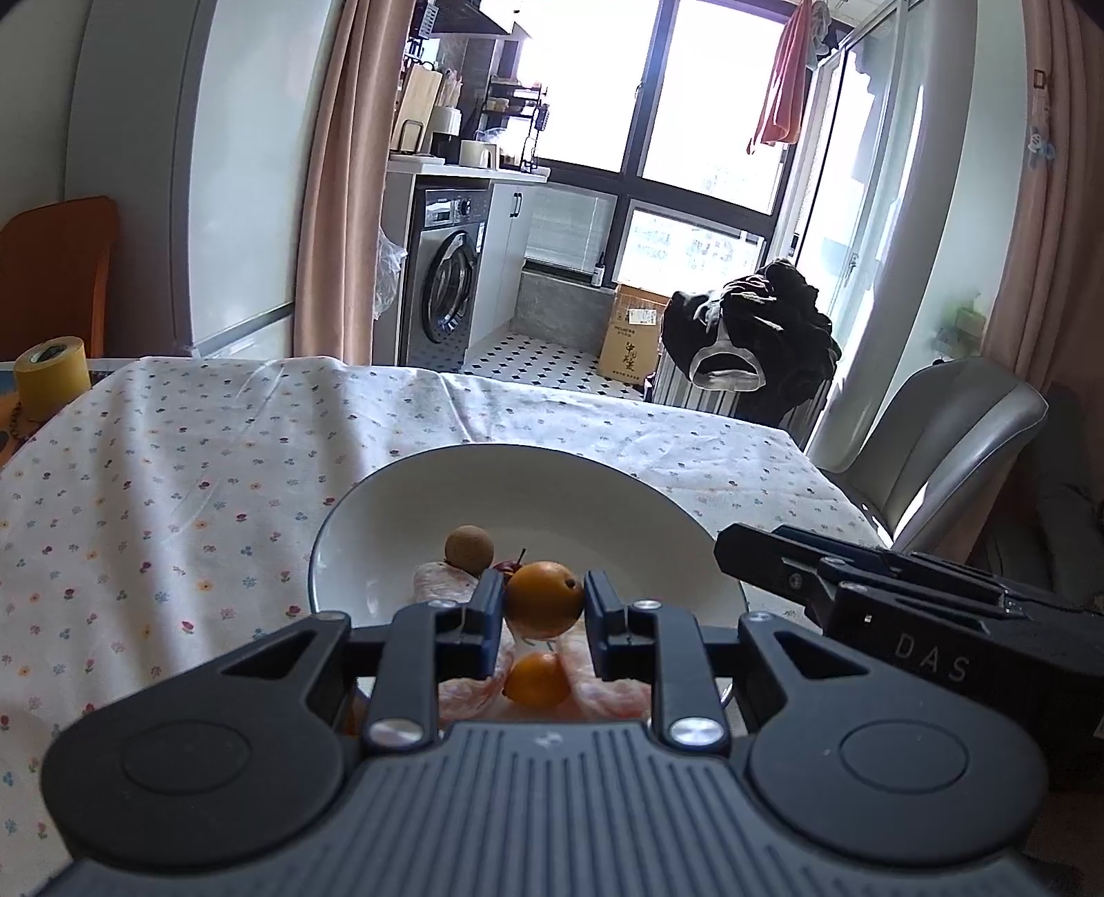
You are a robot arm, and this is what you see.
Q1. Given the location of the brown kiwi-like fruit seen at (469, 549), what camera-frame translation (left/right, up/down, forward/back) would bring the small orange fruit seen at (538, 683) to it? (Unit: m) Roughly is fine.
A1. left by 0.03 / up by 0.04 / forward by 0.06

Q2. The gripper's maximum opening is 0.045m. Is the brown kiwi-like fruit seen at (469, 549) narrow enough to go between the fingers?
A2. Yep.

